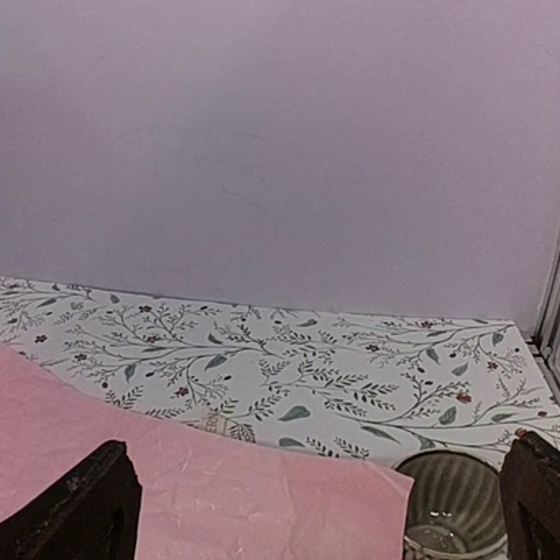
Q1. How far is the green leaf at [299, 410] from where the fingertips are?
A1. 13.9 inches

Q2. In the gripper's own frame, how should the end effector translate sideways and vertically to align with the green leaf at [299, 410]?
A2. left 0.6 inches, down 9.8 inches

